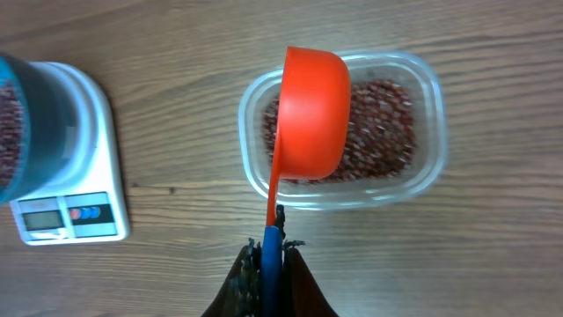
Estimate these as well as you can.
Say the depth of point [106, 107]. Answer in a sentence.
The distance from the camera to point [106, 107] comes out to 13 inches.
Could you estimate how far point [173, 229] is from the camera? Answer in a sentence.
In this image, the depth of point [173, 229] is roughly 13 inches.
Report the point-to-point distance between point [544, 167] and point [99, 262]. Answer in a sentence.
The segment joining point [544, 167] and point [99, 262] has a length of 20 inches.
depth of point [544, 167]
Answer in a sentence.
Seen from the camera, point [544, 167] lies at a depth of 10 inches.
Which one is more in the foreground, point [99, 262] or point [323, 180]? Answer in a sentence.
Of point [99, 262] and point [323, 180], nearest the camera position is point [323, 180].
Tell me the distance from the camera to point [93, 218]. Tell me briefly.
The camera sees point [93, 218] at a depth of 13 inches.
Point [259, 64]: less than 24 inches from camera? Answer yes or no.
yes
